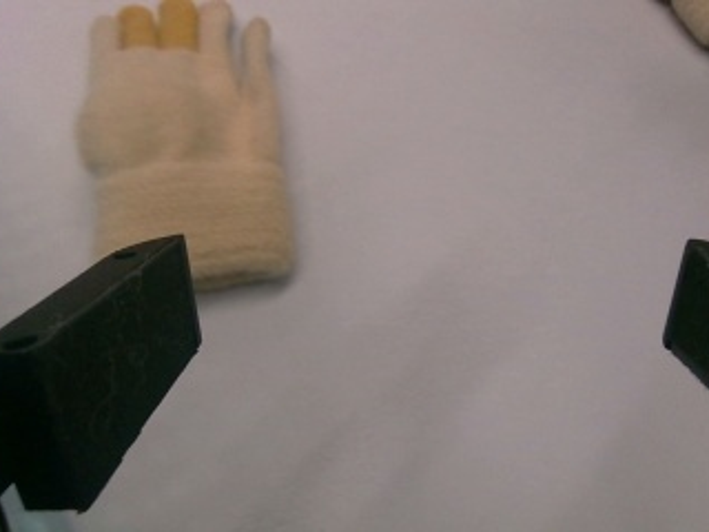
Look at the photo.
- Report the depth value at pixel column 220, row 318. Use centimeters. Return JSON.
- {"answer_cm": 19.5}
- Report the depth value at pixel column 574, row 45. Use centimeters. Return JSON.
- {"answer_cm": 28.1}
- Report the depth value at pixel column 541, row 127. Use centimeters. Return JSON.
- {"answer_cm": 24.6}
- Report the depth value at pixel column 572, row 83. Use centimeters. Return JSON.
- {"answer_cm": 26.3}
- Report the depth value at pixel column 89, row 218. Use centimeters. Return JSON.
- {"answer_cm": 22.1}
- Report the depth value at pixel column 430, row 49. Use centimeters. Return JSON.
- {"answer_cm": 27.9}
